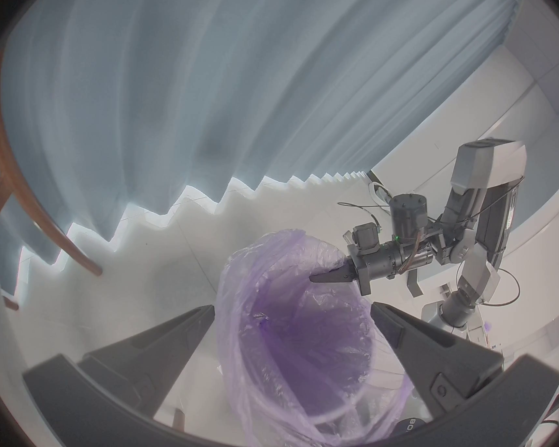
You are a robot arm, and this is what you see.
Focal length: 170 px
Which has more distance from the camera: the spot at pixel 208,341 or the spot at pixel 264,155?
spot at pixel 264,155
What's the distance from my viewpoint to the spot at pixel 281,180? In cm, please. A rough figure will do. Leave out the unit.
92
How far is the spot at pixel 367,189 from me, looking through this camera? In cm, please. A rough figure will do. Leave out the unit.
174
